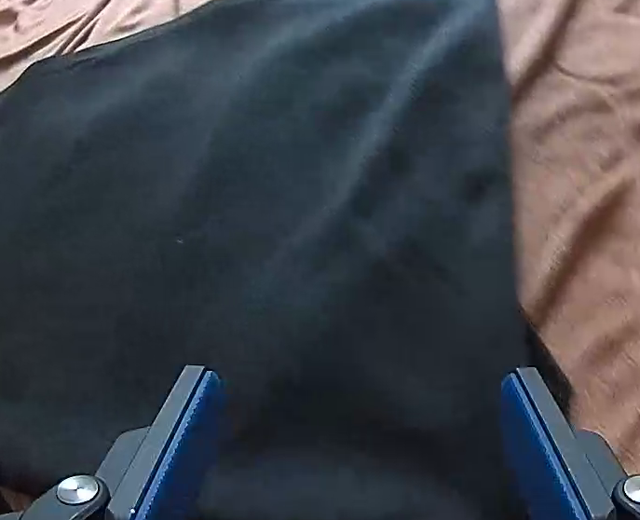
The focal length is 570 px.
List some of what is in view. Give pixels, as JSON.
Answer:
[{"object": "garment", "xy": [228, 211]}]

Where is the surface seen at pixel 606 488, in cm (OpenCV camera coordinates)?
(4.2, 3.4, 7.7)

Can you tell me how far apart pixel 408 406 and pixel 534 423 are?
9.3 centimetres

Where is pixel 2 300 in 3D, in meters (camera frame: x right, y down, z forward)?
(-0.175, 0.023, 0.298)

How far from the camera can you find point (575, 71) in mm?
244

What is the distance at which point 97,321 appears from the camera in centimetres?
26.5

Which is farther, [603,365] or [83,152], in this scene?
[83,152]

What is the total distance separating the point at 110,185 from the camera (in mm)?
311

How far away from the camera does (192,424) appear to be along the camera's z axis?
10.4 cm

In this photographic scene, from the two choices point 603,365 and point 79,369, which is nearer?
point 603,365

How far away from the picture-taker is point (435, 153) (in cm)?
24.0

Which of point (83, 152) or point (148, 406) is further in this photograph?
point (83, 152)

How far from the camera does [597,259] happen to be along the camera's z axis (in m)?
0.200

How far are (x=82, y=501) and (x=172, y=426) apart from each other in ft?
0.080

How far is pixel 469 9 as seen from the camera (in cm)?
28.5

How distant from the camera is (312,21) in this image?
1.060 feet

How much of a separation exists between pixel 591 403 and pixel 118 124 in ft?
0.962

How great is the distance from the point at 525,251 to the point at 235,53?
0.693ft
